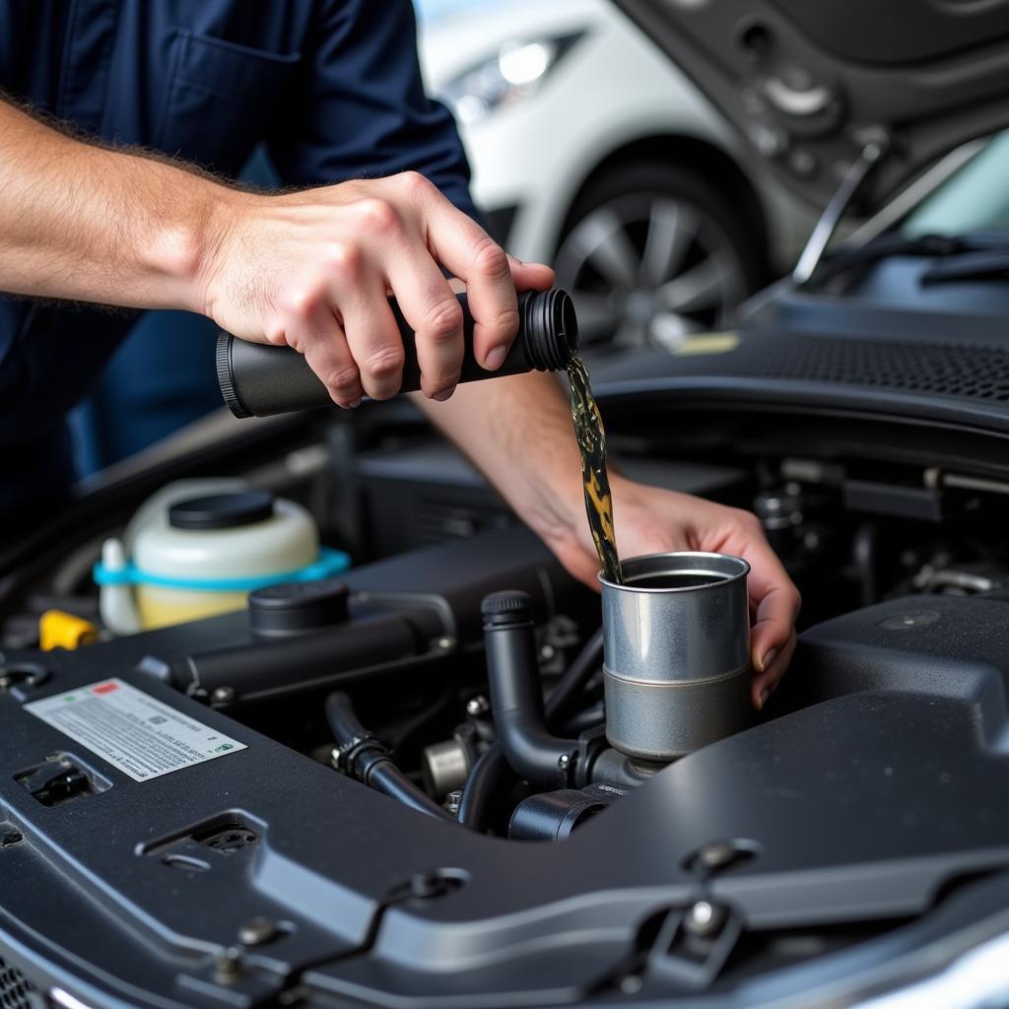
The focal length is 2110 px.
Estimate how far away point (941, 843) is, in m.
0.874
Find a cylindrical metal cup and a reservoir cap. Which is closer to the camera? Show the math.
Cylindrical metal cup: pixel (676, 653), depth ≈ 101.5 cm
Reservoir cap: pixel (222, 510), depth ≈ 141.7 cm
Depths: 101.5 < 141.7
Answer: cylindrical metal cup
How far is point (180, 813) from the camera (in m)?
1.025
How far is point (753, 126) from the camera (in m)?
1.658
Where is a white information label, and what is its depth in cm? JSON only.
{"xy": [131, 729], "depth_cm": 113.9}
